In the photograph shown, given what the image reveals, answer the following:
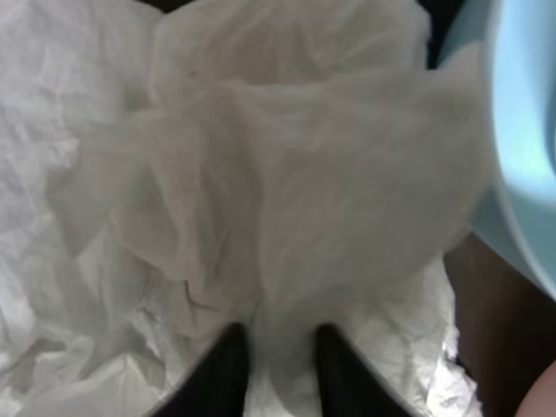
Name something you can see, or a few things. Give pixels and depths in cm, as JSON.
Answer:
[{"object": "napkin", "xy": [205, 198], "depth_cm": 9.6}]

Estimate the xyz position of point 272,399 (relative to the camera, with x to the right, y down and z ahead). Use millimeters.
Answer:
(-1, 51, 99)

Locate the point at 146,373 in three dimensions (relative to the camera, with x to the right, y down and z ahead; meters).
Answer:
(-0.036, 0.045, 0.101)

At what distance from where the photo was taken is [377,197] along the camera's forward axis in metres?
0.095

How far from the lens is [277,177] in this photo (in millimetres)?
93

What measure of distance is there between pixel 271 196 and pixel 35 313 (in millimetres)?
70

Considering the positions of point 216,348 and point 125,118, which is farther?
point 125,118

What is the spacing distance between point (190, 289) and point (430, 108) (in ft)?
0.252

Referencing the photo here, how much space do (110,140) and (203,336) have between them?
0.057 metres

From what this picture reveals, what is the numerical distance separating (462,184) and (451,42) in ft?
0.145

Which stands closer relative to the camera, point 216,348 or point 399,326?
point 216,348

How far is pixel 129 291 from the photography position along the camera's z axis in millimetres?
101

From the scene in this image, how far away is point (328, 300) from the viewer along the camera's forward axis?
0.320 feet

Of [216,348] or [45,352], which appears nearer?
[216,348]

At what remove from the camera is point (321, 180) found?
0.309 feet

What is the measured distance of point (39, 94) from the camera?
0.095 meters

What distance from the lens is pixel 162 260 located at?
0.100 m

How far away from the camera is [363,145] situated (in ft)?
0.309
